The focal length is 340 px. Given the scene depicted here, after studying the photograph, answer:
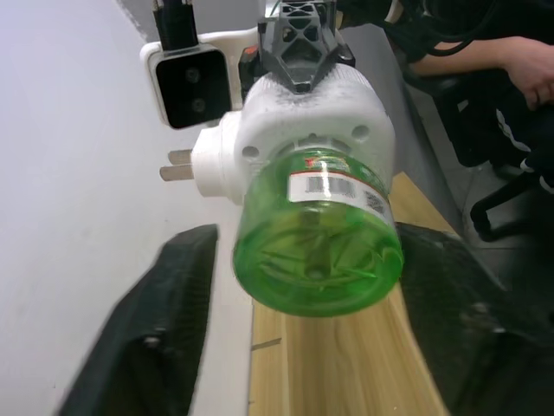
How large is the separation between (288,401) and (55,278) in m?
0.264

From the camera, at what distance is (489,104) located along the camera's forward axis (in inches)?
33.81

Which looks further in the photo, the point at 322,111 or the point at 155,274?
the point at 322,111

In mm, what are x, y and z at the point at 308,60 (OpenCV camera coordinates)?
(11, -51, 117)

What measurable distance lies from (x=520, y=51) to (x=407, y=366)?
0.702 metres

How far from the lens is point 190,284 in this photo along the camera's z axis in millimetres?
69

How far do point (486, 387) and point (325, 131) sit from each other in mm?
78

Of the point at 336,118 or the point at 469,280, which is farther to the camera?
the point at 336,118

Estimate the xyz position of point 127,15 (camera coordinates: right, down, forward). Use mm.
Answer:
(-275, -353, 618)

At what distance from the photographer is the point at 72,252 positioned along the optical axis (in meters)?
0.286

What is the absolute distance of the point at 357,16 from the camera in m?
0.248

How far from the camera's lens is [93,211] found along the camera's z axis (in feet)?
1.090

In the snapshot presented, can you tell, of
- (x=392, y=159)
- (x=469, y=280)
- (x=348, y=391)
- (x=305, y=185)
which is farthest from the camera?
(x=348, y=391)

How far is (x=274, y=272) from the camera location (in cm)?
9.3

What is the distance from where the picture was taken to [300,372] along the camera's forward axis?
1.273 ft

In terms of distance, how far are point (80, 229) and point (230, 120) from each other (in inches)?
9.75

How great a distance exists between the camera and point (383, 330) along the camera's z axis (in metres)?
0.369

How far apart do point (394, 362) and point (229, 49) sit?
0.317 meters

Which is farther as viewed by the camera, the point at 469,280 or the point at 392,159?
the point at 392,159

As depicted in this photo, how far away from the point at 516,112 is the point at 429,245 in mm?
930

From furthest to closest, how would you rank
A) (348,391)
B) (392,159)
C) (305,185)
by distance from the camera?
(348,391) → (392,159) → (305,185)

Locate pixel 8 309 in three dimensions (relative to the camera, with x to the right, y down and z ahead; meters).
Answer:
(-0.176, 0.067, 0.219)

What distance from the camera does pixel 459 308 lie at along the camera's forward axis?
64 mm
